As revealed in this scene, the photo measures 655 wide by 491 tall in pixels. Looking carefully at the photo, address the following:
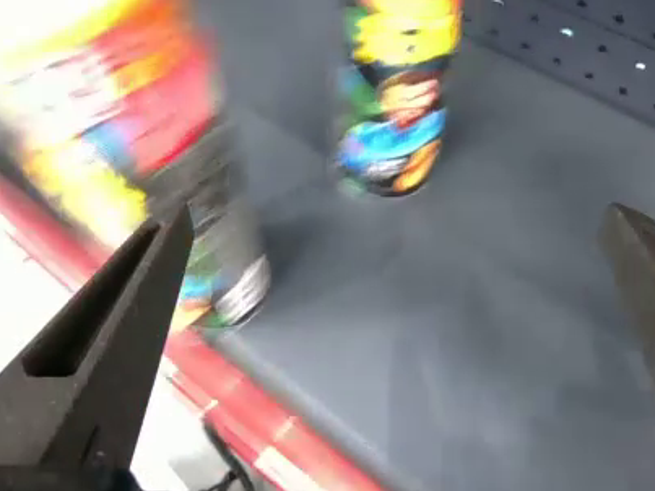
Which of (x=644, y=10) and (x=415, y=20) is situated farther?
(x=644, y=10)

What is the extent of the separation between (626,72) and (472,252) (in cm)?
16.3

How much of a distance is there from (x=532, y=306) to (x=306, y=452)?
147mm

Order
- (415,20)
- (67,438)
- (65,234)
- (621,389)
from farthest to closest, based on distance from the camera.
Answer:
1. (65,234)
2. (621,389)
3. (415,20)
4. (67,438)

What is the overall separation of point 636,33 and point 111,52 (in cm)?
32.4

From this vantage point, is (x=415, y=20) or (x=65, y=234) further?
(x=65, y=234)

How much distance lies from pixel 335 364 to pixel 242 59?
0.808 feet

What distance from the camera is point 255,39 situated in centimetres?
41.6

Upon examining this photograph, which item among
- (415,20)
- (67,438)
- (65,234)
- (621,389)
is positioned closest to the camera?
(67,438)

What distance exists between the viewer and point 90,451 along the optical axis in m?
0.078

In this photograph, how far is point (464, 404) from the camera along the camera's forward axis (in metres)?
0.273

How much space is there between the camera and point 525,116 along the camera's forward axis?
0.371 metres

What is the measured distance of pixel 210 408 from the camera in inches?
11.61

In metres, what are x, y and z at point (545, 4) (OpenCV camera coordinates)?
(0.144, -0.159, 0.347)

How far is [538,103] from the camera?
37.7cm

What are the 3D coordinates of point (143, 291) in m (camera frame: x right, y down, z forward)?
(-0.032, 0.008, 0.097)

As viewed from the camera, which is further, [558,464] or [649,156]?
[649,156]

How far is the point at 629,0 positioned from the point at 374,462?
0.983 feet

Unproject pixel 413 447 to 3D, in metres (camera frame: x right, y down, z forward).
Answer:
(0.043, 0.099, 0.263)

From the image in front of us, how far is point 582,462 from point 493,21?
0.967ft

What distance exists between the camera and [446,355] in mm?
286

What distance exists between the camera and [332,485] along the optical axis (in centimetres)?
26.5

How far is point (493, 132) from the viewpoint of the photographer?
0.364m
